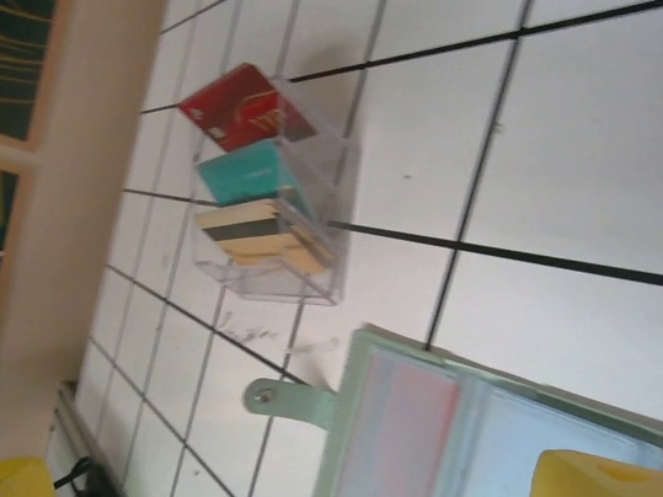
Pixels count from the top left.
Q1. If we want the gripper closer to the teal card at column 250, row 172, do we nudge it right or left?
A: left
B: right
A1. A: left

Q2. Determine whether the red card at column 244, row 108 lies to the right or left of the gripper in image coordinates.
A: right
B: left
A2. B: left

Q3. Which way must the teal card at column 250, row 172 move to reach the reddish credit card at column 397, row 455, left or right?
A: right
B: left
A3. A: right

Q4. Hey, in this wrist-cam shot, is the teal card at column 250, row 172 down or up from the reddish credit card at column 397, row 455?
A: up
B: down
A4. A: up

